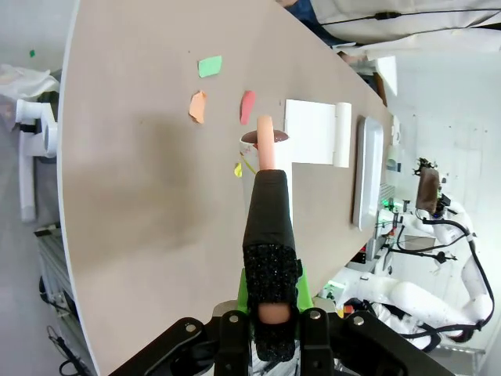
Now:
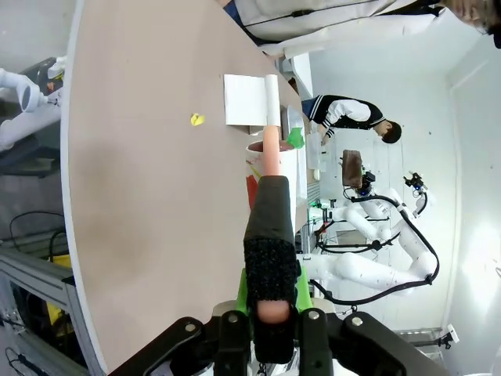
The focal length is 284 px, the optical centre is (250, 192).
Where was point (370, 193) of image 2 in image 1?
[443, 217]
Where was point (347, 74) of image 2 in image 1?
[434, 68]
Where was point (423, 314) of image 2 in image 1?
hidden
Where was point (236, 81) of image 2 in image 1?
[300, 107]
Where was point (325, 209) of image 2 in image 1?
[396, 213]
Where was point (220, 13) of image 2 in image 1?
[286, 18]
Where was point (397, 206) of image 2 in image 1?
[467, 235]
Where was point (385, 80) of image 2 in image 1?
[472, 79]
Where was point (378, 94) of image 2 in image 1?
[464, 93]
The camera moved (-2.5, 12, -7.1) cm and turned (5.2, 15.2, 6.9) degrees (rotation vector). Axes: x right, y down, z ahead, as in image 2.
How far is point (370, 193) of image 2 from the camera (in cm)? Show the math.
Match in image 1: (443, 217)
Lens distortion: too large to triangulate
Estimated depth ≈ 127.7 cm
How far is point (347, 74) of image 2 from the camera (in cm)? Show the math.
Match in image 1: (434, 68)
Lens distortion: too large to triangulate
Estimated depth ≈ 376.4 cm
